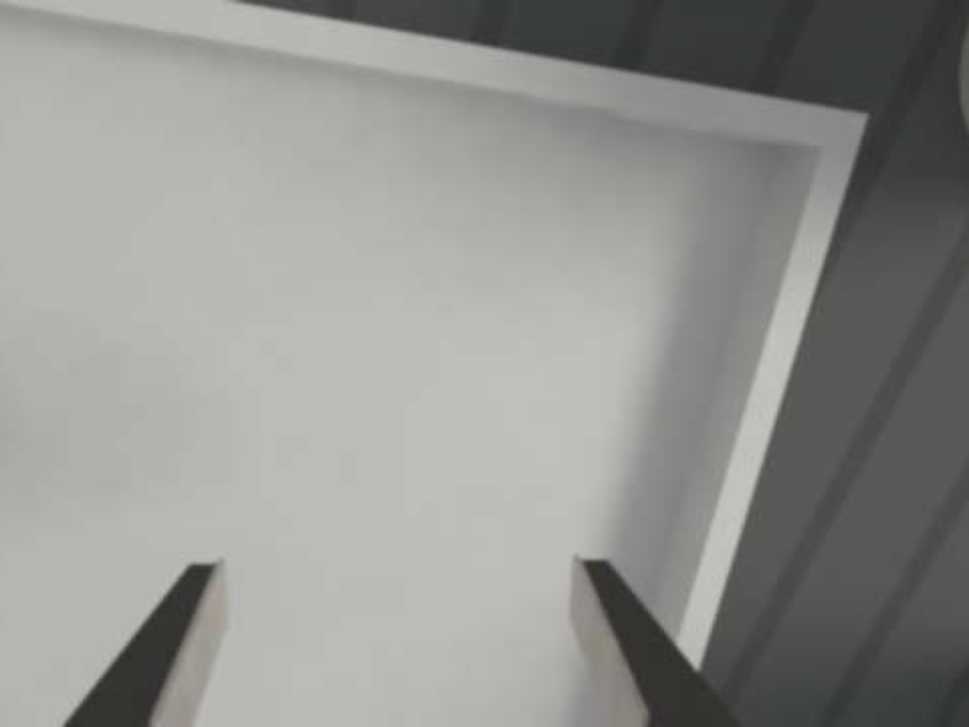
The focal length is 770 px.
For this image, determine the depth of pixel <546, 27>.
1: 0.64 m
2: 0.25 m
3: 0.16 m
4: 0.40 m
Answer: 3
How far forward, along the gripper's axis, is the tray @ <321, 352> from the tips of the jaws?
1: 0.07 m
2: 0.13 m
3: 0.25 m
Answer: 1
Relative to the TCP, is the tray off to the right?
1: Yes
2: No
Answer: 2
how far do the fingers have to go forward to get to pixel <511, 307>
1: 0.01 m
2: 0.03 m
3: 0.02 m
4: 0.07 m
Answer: 4
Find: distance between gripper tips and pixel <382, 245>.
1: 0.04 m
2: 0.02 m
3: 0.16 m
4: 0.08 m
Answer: 4
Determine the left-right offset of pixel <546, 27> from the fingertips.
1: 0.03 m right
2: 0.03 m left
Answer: 1
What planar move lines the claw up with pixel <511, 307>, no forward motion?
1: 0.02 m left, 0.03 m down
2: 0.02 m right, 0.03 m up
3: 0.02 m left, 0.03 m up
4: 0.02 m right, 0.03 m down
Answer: 2
